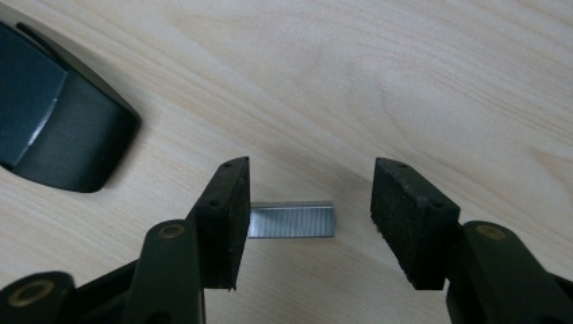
### what is distance of the spot at pixel 293,155 to the camera
In centimetres, please.
Roughly 12.4 cm.

### distance from camera to the spot at pixel 129,239 (centimetres)?
Roughly 12.8 cm.

### Estimate the camera's range to the spot at pixel 115,154. In centimetres, please.
Roughly 11.9 cm.

### What's the depth to the spot at pixel 146,219 (centimetres)?
Roughly 12.7 cm.

### What's the length of the vector from the spot at pixel 146,219 to the spot at pixel 129,239 (centimetres)?
Roughly 1.2 cm.

### Report the depth value at the spot at pixel 383,139. In centimetres, please.
Roughly 12.2 cm.

### Please tell me the depth of the spot at pixel 526,231 as seen from the camera. In centimetres, please.
Roughly 12.3 cm.

